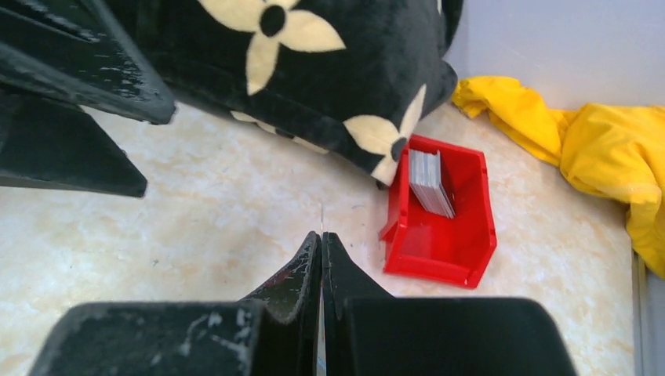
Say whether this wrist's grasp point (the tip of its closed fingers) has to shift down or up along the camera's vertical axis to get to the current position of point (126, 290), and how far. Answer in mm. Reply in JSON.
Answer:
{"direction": "down", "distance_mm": 88}

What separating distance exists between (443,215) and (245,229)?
27.8 centimetres

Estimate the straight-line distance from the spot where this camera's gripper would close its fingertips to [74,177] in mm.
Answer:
145

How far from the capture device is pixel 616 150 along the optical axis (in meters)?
0.470

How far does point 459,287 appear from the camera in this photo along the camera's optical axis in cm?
44.1

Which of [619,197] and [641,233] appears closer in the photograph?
[619,197]

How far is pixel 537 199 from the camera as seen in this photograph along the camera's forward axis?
550mm

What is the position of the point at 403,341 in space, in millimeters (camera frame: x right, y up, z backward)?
(7, -14, -31)

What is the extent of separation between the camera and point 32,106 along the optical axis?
0.608 feet

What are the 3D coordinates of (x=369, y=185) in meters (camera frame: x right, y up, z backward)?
(0.054, 0.007, -0.496)

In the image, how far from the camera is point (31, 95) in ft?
0.610

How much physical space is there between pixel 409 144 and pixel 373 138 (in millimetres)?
72

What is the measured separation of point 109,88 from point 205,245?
1.024 ft

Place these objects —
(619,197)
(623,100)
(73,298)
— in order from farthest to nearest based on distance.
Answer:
(623,100) → (619,197) → (73,298)

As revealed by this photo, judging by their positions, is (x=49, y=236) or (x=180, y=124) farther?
(x=180, y=124)

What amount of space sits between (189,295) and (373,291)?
347 mm

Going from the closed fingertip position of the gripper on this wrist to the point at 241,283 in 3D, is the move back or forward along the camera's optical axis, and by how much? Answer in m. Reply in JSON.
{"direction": "forward", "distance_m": 0.243}

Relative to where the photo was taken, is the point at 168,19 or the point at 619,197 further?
the point at 619,197

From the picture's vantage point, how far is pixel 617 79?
550 millimetres

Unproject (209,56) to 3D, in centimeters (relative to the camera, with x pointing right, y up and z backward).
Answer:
(-15.3, 16.7, -42.0)

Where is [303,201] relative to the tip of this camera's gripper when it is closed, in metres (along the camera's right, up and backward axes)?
(-0.035, 0.005, -0.312)

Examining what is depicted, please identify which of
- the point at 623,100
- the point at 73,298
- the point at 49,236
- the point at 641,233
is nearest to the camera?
the point at 73,298

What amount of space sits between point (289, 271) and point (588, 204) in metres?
0.647

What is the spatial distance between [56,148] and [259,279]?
0.258 metres

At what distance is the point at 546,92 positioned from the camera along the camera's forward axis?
617 mm

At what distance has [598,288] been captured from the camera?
0.488 m

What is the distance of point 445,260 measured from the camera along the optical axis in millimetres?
457
